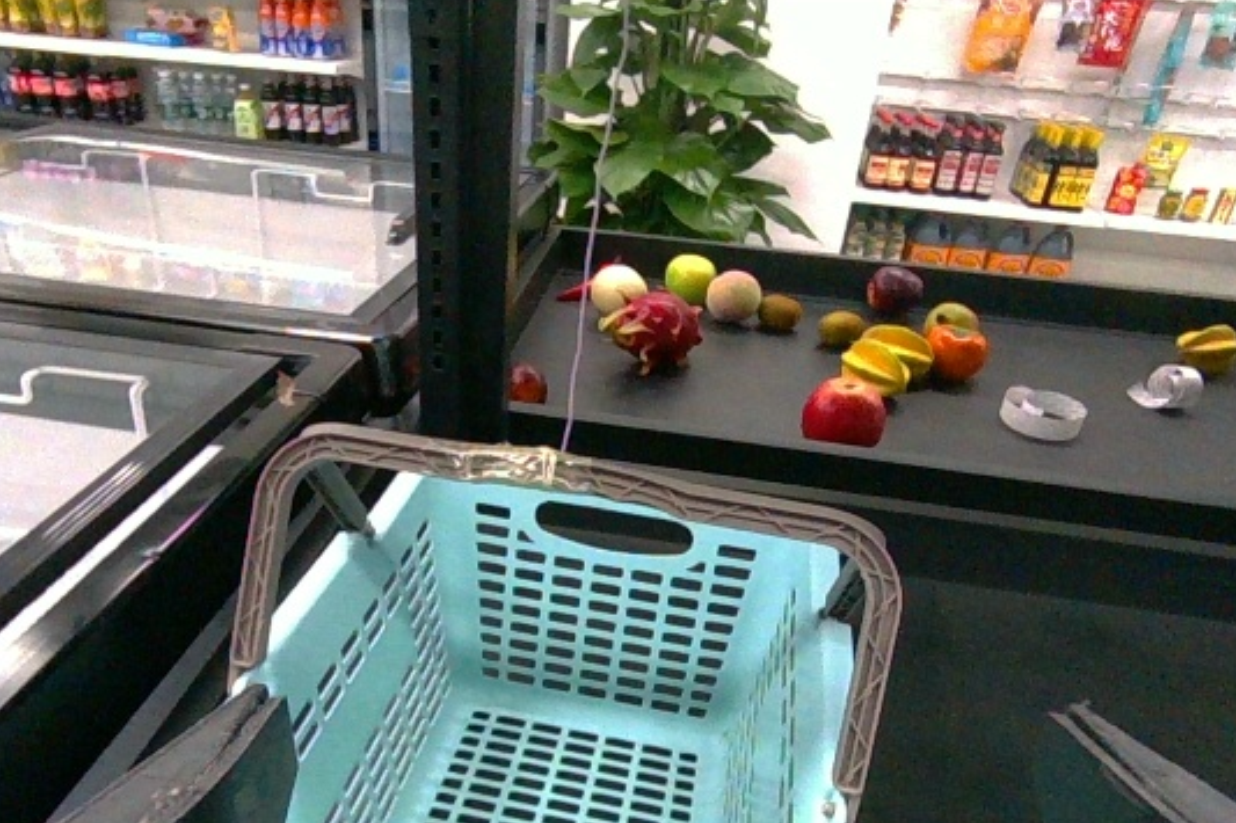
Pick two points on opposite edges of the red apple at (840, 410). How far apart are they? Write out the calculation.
Physical size ~ 9.2 cm
Edge pixels: (805, 405), (883, 416)
Size in the image = sqrt((883 - 805)**2 + (416 - 405)**2) = 79 px
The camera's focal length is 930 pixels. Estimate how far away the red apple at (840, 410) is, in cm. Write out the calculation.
Distance = focal length * physical size / size in the image = 930 * 9.2 / 79 = 108.3 cm
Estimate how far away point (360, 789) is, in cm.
56.4
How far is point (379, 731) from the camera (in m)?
0.586
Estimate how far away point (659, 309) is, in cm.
125.4
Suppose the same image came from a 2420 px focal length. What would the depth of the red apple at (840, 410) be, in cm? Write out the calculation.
Distance = focal length * physical size / size in the image = 2420 * 9.2 / 79 = 281.8 cm
